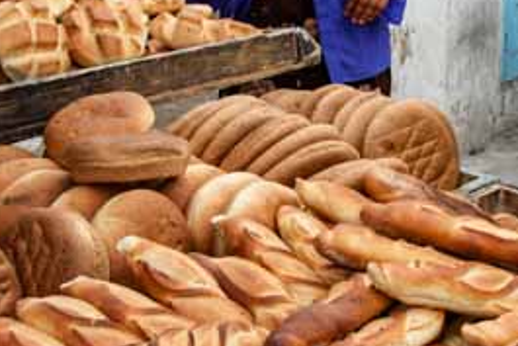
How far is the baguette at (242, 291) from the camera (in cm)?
153.5
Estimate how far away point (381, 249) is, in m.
1.592
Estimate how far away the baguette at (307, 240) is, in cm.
171.2
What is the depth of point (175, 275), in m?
1.524
